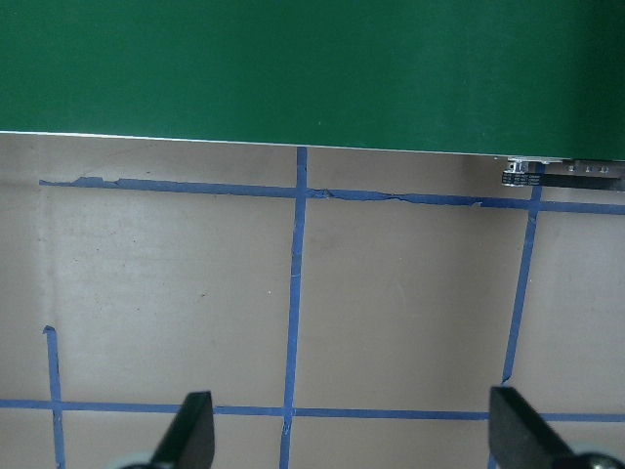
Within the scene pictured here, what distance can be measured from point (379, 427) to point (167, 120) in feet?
1.299

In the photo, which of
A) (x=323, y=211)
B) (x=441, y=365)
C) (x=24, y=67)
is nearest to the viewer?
(x=24, y=67)

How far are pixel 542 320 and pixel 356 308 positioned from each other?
0.673 ft

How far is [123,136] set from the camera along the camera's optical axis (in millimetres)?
356

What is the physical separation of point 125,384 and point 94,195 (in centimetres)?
20.6

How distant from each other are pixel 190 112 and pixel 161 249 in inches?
6.28

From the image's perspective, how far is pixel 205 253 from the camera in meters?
0.460

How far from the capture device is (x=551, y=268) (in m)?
0.481

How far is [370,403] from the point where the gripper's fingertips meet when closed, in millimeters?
374

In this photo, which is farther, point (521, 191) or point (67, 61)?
point (521, 191)

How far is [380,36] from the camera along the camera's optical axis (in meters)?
0.354

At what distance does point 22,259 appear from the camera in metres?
0.452

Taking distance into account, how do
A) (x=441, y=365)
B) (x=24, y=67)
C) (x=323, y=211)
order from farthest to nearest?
(x=441, y=365) > (x=323, y=211) > (x=24, y=67)

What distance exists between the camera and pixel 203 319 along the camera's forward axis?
0.476 metres

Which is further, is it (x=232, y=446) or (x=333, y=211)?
(x=232, y=446)

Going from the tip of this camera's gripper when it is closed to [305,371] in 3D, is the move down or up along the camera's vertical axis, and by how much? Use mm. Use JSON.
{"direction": "down", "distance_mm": 90}

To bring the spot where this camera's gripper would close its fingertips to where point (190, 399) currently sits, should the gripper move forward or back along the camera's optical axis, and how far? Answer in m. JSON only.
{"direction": "back", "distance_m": 0.022}

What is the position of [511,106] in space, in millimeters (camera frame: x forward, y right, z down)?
(367, 160, -106)

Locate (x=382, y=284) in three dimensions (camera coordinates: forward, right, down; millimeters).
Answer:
(476, 72, 51)

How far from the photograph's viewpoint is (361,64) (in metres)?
0.357

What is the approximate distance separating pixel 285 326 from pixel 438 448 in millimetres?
236

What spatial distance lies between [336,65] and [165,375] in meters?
0.361

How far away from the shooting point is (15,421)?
0.494m

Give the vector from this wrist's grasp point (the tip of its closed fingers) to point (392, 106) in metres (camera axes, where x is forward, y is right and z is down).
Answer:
(0.203, 0.051, -0.162)

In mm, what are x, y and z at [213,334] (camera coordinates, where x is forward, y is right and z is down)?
(480, -106, 104)

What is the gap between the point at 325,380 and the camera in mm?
499
